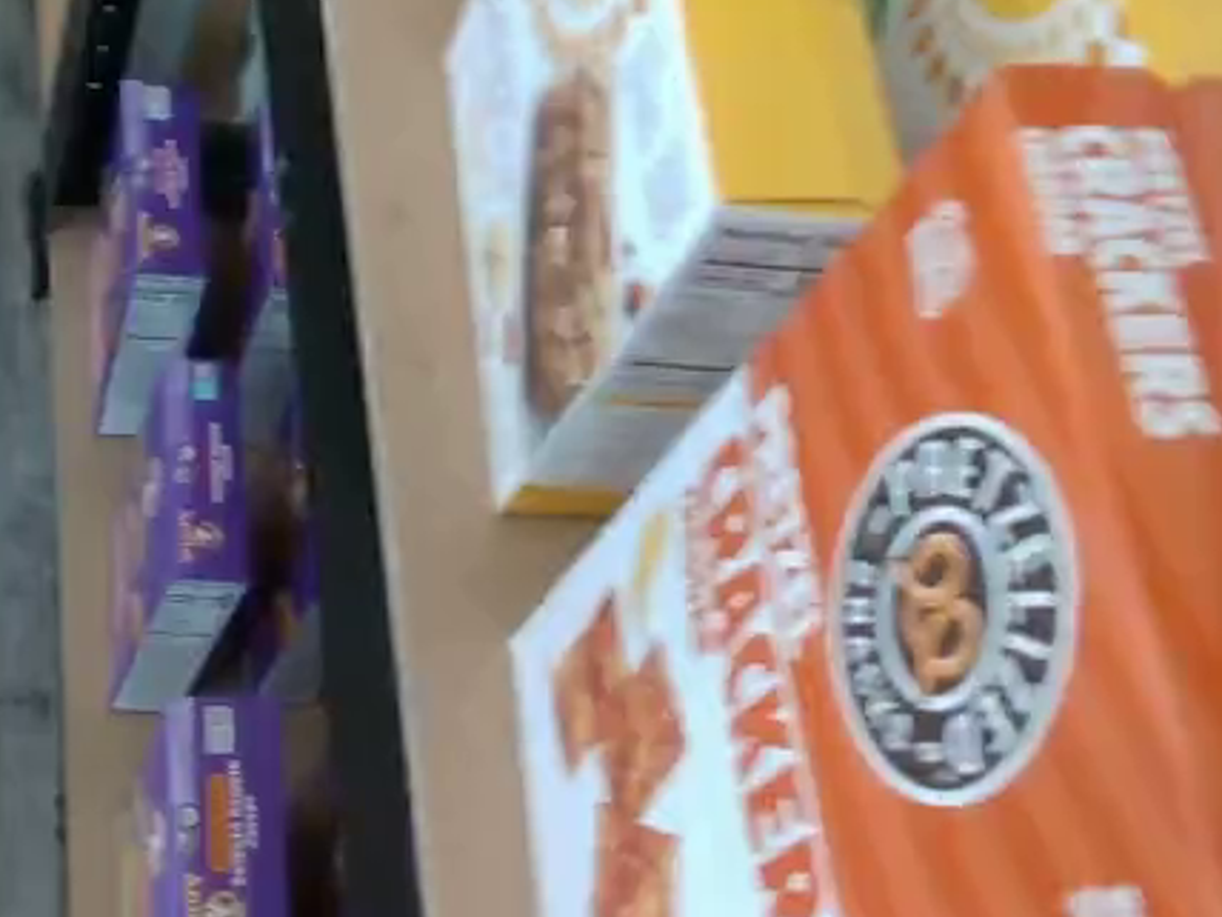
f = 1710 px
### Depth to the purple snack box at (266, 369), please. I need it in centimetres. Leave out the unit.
107.1

